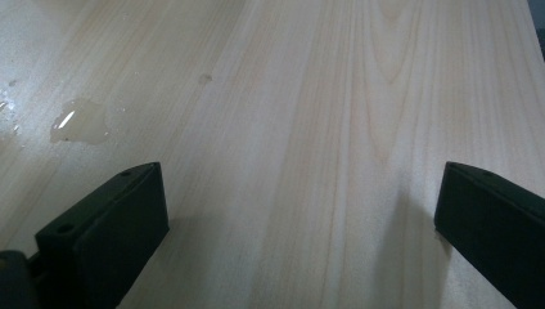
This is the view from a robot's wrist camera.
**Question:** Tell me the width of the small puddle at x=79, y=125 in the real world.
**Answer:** It measures about 2.1 cm.

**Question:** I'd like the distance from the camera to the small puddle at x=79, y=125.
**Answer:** That's 11.3 cm.

